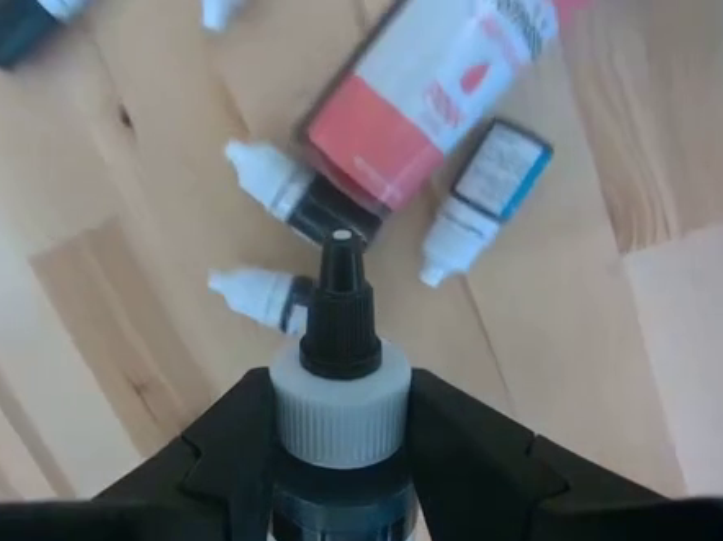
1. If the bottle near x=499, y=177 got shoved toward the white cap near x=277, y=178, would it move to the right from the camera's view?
no
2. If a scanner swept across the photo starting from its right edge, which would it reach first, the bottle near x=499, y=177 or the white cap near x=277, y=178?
the bottle
